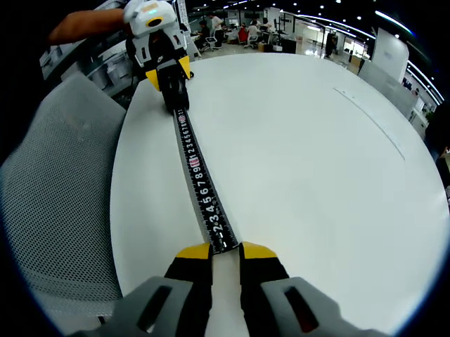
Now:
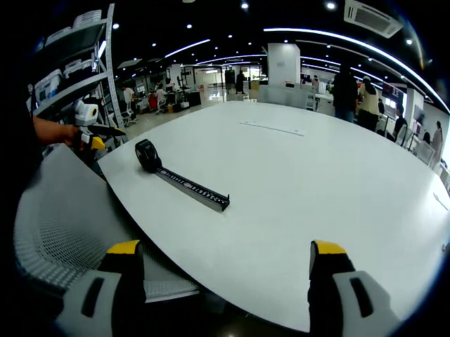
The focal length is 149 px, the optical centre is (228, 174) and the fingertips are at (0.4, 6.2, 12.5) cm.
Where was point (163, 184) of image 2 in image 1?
[172, 138]
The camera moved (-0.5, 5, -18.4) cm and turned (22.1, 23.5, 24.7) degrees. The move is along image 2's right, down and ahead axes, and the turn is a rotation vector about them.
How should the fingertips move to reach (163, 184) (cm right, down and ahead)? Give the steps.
In image 1: (172, 138)
Lens distortion: small
Corrected for the turn = (172, 138) rotated by (-22.1, -23.5, -24.7) degrees = (83, 246)
Shift in x = 83 - 163 = -80 px
Pixels from centre = 83 - 228 = -145 px
Depth = (focal length * move right - pixels from centre * move ahead) / shift = (149 * (-0.5) - (-145) * (-18.4)) / (-80) = (-74.5 - 2668) / (-80) = -2742.5 / (-80) = 34.3 cm
Right of the camera ≈ -15.9 cm
Down from the camera ≈ 2.5 cm
From the fingertips = (right, down, depth) - fingertips = (-15.9, 2.5, 34.3) - (0.4, 6.2, 12.5) = (-16.3, -3.7, 21.8) cm
If I closed now, would that point be between the fingertips? no
